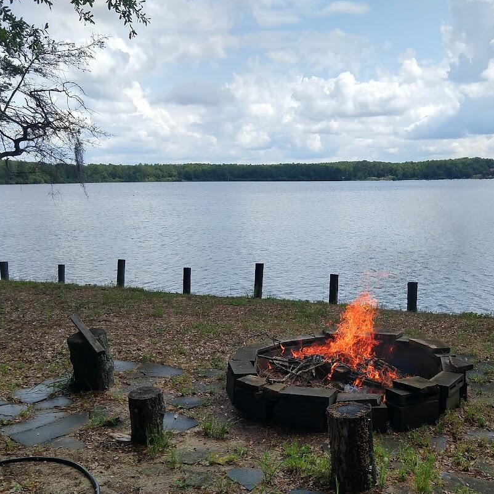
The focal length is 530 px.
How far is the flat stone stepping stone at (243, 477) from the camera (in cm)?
518.0
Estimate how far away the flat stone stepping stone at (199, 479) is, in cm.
508.2
